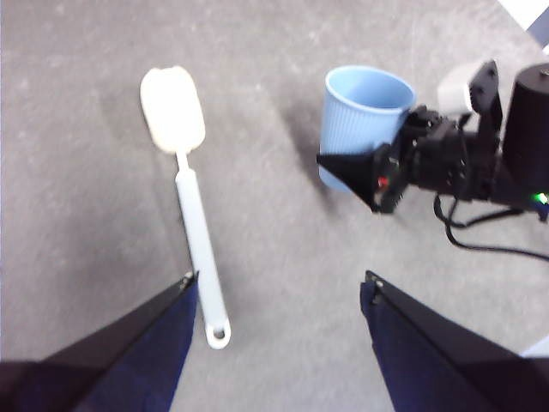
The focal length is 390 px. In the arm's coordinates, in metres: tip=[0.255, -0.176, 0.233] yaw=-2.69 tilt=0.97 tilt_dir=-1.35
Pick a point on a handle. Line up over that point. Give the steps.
Handle: at (216, 321)
Where the gripper would land: (196, 387)
Gap right in the image ≈ 0.010 m
Gap up in the image ≈ 0.051 m
Image right, in the arm's axes = (cos(yaw), sin(yaw)) = (cos(-2.69), sin(-2.69)) = (-0.900, -0.436)
Image up, in the arm's axes = (-sin(yaw), cos(yaw)) = (0.436, -0.900)
Move = gap right * image right + gap up * image up = 0.010 * (-0.900, -0.436) + 0.051 * (0.436, -0.900) = (0.013, -0.050) m
New position = tip + move = (0.255, -0.176) + (0.013, -0.050) = (0.268, -0.226) m
Distance to move = sqrt(0.013^2 + (-0.050)^2) = 0.052 m
Lined up to begin with (within 0.02 m)? 0.052 >= 0.02, so no
